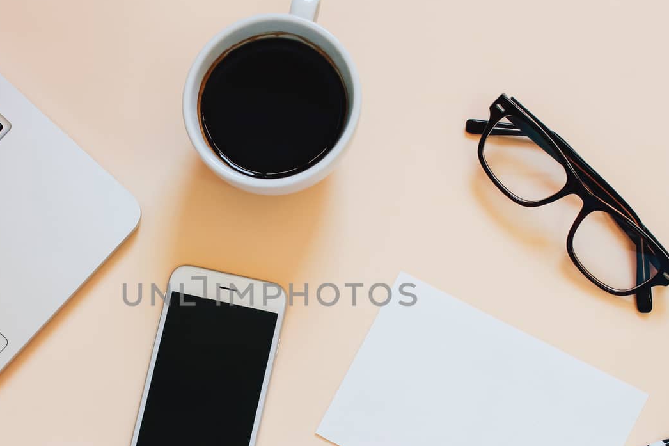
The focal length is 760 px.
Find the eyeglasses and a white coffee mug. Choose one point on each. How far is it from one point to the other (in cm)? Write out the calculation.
Eyeglasses: pixel (562, 176), depth ≈ 44.0 cm
White coffee mug: pixel (281, 29), depth ≈ 37.1 cm
Offset across the image ≈ 17.6 cm
Depth offset = 44.0 - 37.1 = 6.9 cm
Total distance = sqrt(offset across the image^2 + depth offset^2) = sqrt(17.6^2 + 6.9^2) = 18.9 cm
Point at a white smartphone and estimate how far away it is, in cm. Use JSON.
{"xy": [203, 398], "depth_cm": 41.7}
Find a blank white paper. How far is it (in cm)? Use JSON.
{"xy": [480, 414], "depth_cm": 42.3}
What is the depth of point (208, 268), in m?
0.425
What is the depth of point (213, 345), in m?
0.420
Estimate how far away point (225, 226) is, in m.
0.428
